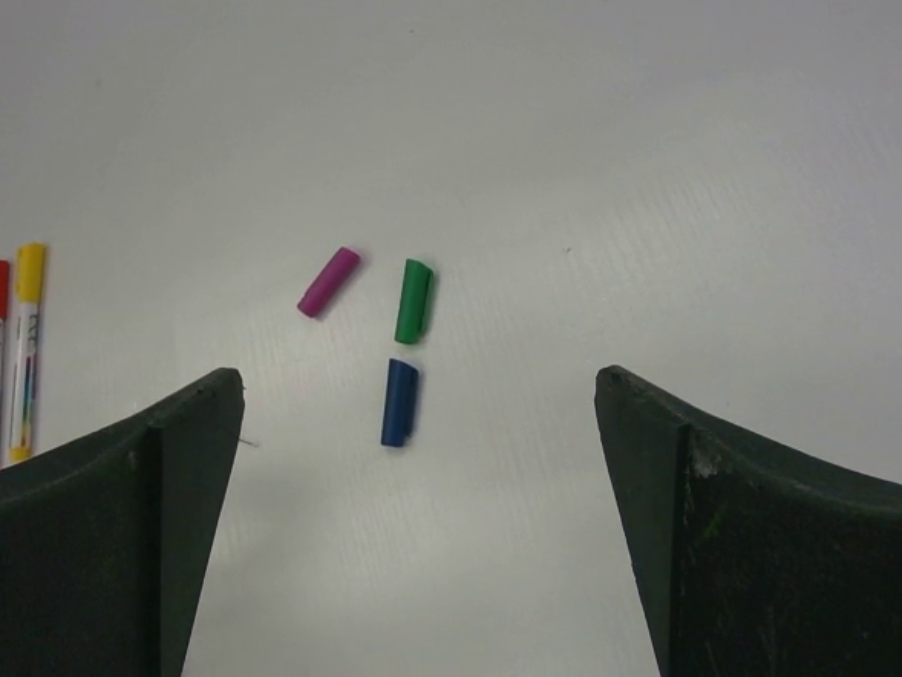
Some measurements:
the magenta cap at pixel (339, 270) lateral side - left
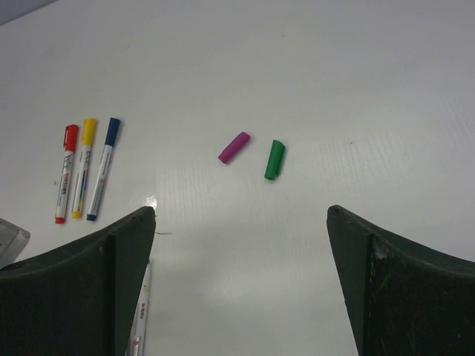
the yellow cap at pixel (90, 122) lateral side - left
